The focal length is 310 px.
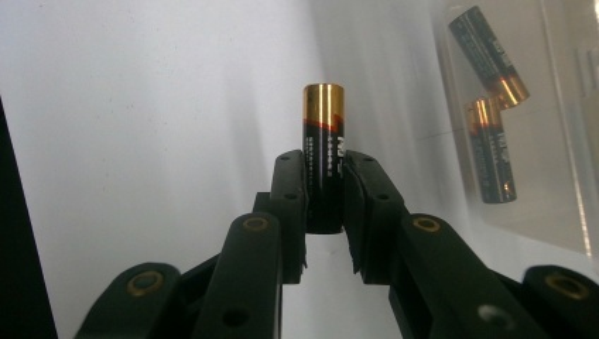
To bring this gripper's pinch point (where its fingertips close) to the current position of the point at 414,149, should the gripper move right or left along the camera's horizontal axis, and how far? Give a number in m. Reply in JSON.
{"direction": "right", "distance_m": 0.057}

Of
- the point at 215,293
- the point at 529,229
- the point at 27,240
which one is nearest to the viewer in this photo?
the point at 215,293

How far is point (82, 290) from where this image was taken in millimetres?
159

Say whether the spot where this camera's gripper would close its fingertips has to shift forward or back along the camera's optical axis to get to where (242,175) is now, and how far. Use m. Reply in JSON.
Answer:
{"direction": "forward", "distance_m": 0.055}

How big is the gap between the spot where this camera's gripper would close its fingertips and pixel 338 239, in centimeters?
6.9

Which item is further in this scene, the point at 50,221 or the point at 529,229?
the point at 529,229

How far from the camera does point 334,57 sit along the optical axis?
0.172m

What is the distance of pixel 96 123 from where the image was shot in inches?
6.29

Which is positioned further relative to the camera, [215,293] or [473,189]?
[473,189]

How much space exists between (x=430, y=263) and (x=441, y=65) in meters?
0.154

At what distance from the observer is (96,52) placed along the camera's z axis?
0.524 feet

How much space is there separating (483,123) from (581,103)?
83 mm

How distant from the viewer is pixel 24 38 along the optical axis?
157 mm

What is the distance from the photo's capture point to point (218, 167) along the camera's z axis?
16.6 cm

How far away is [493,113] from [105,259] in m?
0.206

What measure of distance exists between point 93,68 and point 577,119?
0.888ft

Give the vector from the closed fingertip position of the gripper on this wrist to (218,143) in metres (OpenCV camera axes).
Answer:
(-0.052, -0.021, 0.053)

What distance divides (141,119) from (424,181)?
0.160m

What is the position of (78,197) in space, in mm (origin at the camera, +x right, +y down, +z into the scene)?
(-115, 15, 159)

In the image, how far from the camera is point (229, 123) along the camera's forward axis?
166 mm

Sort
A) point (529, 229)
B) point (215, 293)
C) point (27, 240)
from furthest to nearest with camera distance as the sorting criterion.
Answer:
point (529, 229), point (27, 240), point (215, 293)

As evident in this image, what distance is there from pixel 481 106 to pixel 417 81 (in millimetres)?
43

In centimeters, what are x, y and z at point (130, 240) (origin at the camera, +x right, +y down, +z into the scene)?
(-8.9, 3.8, 16.2)

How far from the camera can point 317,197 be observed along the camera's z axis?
94mm

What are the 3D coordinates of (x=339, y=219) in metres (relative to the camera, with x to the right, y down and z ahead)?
(0.013, 0.016, 0.096)

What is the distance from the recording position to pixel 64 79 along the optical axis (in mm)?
158

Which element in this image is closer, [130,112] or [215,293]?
[215,293]
